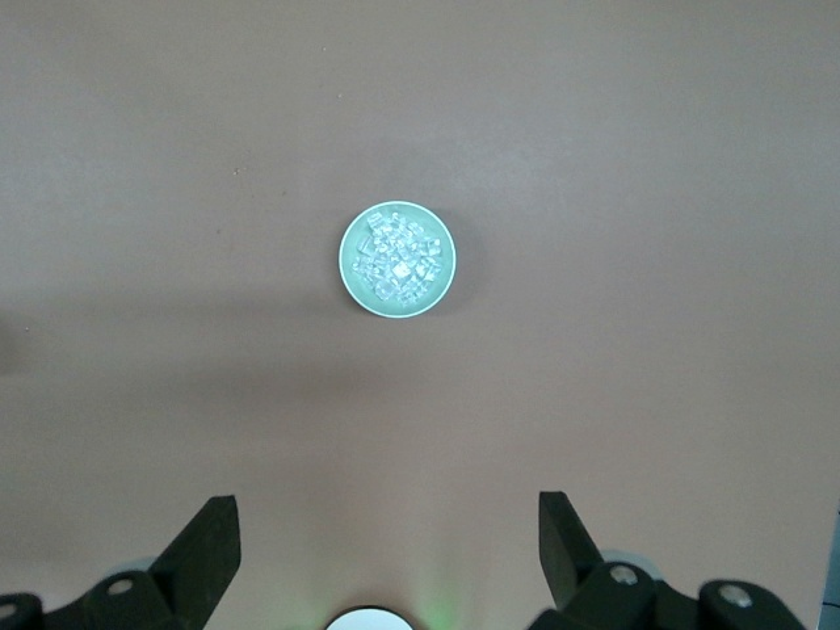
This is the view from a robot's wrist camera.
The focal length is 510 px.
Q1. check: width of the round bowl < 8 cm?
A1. No.

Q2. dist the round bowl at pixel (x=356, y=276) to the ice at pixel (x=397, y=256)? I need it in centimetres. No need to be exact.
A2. 5 cm.

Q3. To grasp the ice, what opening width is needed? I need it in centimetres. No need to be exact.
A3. 10 cm.

